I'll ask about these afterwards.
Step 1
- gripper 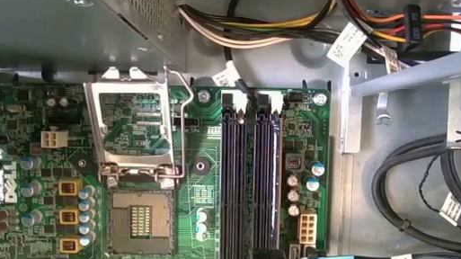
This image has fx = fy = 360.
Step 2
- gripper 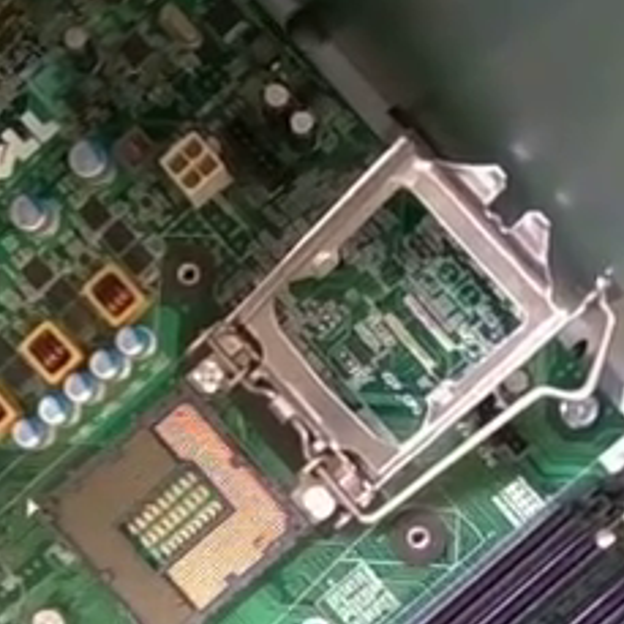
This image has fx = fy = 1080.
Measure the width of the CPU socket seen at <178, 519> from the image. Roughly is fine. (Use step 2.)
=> 0.04 meters
